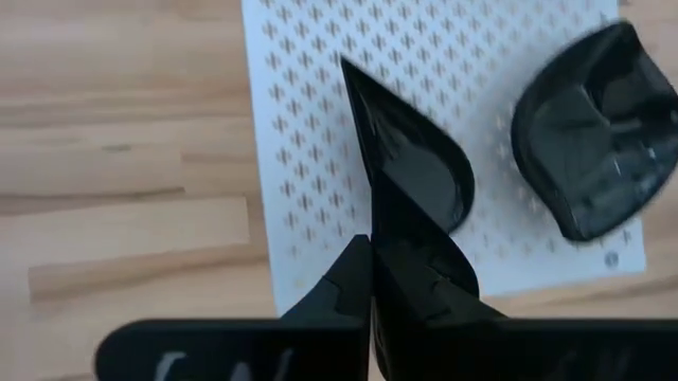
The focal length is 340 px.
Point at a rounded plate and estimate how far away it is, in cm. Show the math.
Location: (593, 126)
Endpoints: (551, 61), (646, 202)
Size in pixels = √((646 - 551)² + (202 - 61)²) = 170 px
Actual size ≈ 8.7 cm
Depth = focal length · actual size / size in pixels = 340 · 8.7 / 170 = 17.4 cm
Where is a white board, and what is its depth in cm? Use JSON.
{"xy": [307, 126], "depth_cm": 17.4}
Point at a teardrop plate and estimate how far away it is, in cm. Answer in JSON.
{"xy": [408, 168], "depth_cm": 16.3}
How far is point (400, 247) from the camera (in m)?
0.094
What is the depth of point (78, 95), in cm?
28.2
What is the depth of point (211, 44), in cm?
29.8
